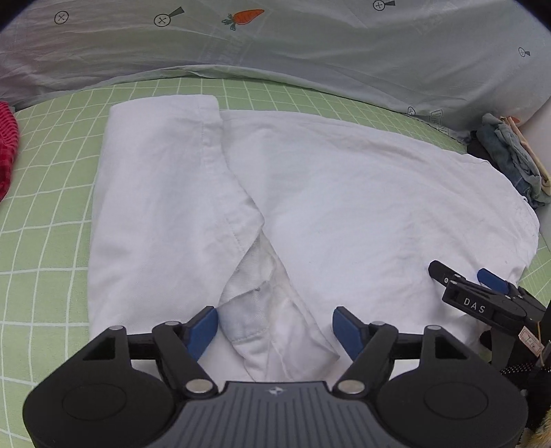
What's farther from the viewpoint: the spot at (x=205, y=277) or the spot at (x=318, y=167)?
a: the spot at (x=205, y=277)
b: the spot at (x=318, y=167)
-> b
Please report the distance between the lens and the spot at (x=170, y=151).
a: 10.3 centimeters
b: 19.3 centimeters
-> b
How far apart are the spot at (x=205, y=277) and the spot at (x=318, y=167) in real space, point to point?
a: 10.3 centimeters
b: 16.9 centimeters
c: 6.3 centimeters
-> b
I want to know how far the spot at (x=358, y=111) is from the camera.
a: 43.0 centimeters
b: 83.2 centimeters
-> a
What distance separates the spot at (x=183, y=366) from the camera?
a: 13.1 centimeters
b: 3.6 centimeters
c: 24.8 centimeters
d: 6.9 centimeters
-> d
